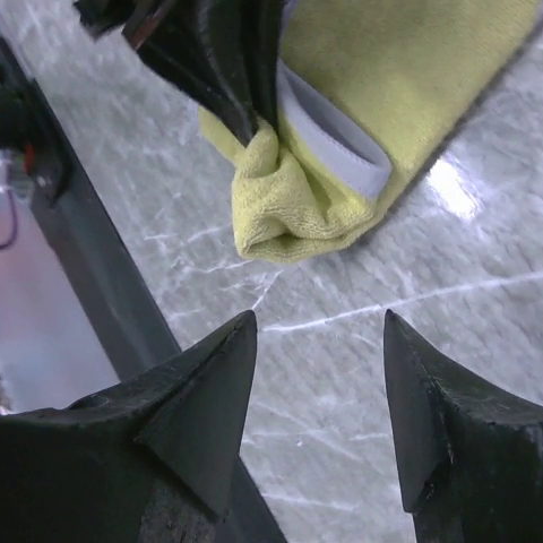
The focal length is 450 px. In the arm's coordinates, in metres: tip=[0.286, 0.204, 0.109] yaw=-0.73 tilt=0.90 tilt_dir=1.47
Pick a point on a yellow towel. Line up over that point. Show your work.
Yellow towel: at (404, 67)
Spot straight below the gripper: (439, 276)
Offset right in the image ≈ -0.017 m
Offset up in the image ≈ 0.100 m
Image right, in the arm's axes = (cos(yaw), sin(yaw)) = (cos(-0.73), sin(-0.73)) = (0.745, -0.667)
Image up, in the arm's axes = (-sin(yaw), cos(yaw)) = (0.667, 0.745)
Move = offset right × image right + offset up × image up = -0.017 × (0.745, -0.667) + 0.100 × (0.667, 0.745) = (0.054, 0.086) m
Target = tip + move = (0.286, 0.204) + (0.054, 0.086) = (0.340, 0.290) m
Distance to move = √(0.054² + 0.086²) = 0.102 m
Lined up before moving (within 0.02 m)? 0.102 ≥ 0.02, so no
